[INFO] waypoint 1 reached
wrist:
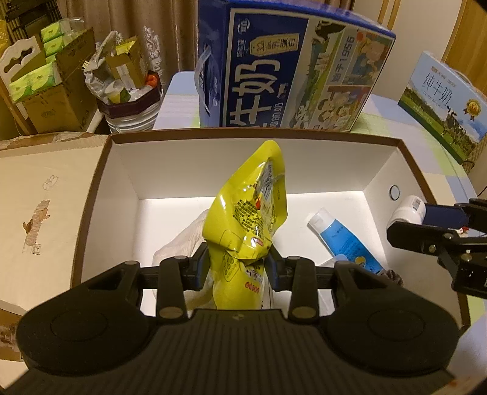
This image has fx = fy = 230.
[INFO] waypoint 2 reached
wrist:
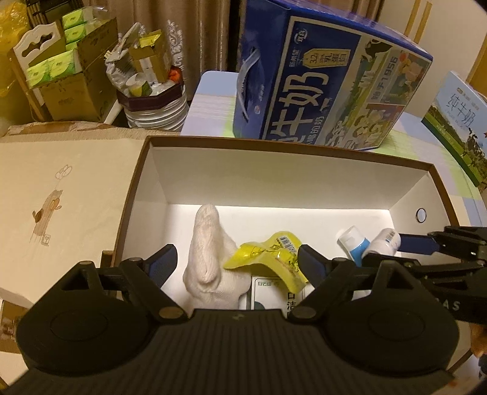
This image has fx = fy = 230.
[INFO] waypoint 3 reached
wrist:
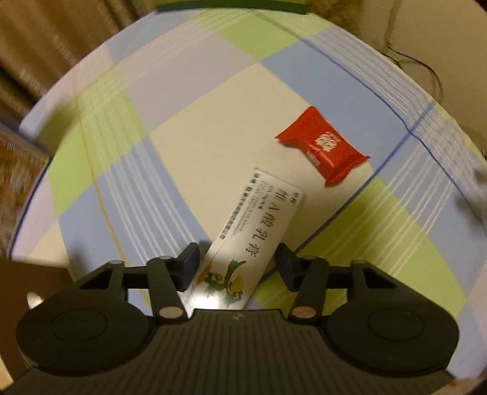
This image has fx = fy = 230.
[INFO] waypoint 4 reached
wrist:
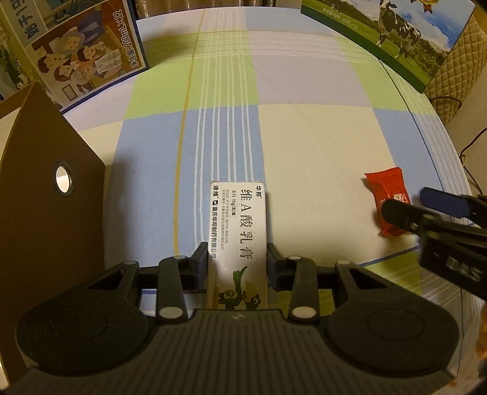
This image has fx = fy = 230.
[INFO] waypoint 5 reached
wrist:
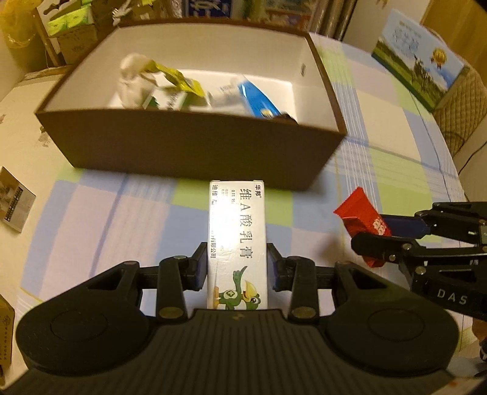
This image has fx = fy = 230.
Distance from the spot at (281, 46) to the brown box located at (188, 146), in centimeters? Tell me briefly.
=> It comes to 26.6 cm.
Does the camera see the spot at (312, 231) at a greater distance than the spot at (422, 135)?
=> No.
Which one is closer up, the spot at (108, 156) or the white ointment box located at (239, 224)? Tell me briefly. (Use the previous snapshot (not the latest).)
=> Closer: the white ointment box located at (239, 224)
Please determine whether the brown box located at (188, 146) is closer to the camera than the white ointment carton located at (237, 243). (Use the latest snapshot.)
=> No.
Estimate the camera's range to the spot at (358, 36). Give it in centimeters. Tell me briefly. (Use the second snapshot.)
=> It's 16.8 cm away.
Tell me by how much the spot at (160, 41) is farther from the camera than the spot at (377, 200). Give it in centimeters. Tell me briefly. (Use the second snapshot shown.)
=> Around 44.6 cm deeper.
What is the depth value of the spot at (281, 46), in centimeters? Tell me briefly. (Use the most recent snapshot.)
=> Its depth is about 32.9 cm.
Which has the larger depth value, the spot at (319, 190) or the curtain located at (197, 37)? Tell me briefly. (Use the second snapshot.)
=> The curtain located at (197, 37).
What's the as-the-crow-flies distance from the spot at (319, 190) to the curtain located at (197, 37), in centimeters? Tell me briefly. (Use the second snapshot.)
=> That's roughly 134.7 cm.
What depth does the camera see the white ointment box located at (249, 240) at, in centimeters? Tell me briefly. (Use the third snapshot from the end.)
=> 13.8 cm.
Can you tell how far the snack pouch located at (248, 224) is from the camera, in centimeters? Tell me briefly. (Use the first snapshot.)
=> Maybe 12.5 cm.
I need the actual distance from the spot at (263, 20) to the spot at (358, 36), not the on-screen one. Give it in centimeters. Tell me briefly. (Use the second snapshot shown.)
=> Around 9.9 cm, point to point.
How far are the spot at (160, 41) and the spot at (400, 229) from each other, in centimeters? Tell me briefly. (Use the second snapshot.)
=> Roughly 98.0 cm.
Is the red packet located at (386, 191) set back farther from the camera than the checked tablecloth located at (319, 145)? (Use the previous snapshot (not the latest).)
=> No.
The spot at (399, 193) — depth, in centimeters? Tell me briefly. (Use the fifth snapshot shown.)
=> The camera is 31.0 cm from the spot at (399, 193).
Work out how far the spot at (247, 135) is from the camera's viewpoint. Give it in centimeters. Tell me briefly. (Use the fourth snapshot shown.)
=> The camera is 20.9 cm from the spot at (247, 135).
